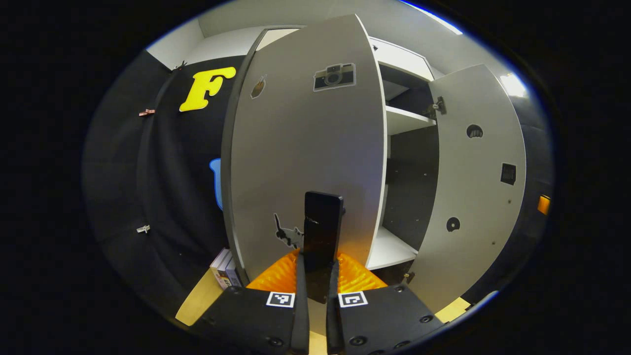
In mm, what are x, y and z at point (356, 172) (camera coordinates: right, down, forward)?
(31, -7, 131)

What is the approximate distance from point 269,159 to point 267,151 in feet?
0.04

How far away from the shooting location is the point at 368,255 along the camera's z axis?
13.0 cm

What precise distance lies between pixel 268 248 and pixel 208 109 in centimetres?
70.9

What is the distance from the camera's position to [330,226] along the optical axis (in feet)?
0.36

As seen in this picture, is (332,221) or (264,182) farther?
(264,182)

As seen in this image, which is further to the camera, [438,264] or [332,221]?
[438,264]

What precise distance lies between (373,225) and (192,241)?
890 mm

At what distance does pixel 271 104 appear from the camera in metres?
0.17

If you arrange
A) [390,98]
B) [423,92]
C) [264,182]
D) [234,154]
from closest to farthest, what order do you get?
[264,182] < [234,154] < [423,92] < [390,98]

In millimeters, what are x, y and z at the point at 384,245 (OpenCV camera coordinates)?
(220, 245, 462)

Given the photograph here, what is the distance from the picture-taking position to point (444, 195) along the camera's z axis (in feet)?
1.01

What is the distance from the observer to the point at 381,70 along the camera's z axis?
314 mm

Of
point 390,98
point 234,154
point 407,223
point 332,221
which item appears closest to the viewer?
point 332,221

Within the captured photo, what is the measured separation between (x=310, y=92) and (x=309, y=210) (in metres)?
0.13

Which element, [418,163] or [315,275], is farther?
[418,163]

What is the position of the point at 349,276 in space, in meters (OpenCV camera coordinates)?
(0.020, 0.073, 0.088)

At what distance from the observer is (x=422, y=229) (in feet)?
1.27

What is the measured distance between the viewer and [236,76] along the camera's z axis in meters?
0.21

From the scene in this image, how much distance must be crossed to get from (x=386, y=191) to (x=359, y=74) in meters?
0.60

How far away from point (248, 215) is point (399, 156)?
1.828 feet

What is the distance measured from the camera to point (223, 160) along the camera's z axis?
236 millimetres

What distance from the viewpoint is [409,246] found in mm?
428
